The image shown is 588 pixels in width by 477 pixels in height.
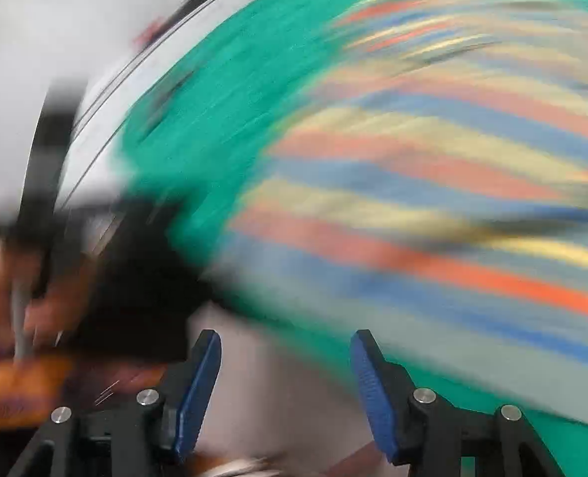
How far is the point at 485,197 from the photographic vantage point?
0.16 m

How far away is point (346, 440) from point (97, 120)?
6.609ft

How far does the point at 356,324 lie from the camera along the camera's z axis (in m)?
0.18

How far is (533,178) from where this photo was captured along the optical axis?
143 mm

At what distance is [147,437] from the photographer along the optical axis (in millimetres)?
58

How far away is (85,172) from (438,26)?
6.458ft

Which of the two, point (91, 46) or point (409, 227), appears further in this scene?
point (91, 46)

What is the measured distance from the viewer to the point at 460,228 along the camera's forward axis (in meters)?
0.16

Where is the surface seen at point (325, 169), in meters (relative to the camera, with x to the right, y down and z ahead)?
(0.025, -0.056, 0.239)

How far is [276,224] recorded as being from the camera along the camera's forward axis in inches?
9.62

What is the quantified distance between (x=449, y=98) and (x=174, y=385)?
0.26m

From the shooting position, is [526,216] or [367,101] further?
[367,101]

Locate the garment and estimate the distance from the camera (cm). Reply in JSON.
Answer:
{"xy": [453, 215], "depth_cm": 16.2}

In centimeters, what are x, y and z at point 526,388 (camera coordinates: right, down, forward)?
(11.8, 7.3, 10.5)

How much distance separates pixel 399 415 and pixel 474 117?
0.21 metres

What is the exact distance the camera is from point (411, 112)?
0.21 meters

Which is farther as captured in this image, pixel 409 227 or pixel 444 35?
pixel 444 35

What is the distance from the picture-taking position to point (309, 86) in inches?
12.28
